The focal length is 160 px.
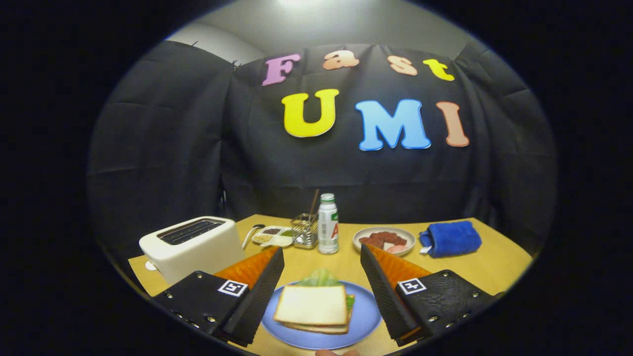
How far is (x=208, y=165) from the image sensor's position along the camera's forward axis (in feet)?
2.788

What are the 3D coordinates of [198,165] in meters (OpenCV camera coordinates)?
(-0.756, -0.130, 0.770)

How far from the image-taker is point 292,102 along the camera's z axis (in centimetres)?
82.3

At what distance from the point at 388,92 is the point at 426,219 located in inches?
30.55

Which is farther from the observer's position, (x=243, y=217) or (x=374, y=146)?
(x=243, y=217)

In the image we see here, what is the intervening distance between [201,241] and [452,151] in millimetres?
993

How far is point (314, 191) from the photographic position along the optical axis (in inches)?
31.76

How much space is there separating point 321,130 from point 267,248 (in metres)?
0.665

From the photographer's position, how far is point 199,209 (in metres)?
0.775

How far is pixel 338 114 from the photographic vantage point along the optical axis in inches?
29.89

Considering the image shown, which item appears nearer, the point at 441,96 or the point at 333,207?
the point at 333,207

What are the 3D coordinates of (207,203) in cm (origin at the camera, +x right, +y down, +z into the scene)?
(-73.4, 14.0, 84.3)

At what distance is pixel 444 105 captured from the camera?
0.581m

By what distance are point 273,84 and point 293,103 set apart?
28.4cm

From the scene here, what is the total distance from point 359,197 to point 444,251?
494 mm

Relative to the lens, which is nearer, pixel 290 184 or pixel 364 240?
pixel 364 240

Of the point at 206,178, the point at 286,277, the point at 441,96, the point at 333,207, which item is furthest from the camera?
the point at 206,178

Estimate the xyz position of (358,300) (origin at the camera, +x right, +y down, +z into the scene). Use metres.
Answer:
(0.069, 0.251, 0.221)

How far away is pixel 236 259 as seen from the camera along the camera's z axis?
10.76 inches

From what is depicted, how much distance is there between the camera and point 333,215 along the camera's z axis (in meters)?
0.440

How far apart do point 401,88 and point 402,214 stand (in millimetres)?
765

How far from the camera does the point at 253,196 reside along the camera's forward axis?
91.5 centimetres

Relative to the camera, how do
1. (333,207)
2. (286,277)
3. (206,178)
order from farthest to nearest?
(206,178)
(333,207)
(286,277)
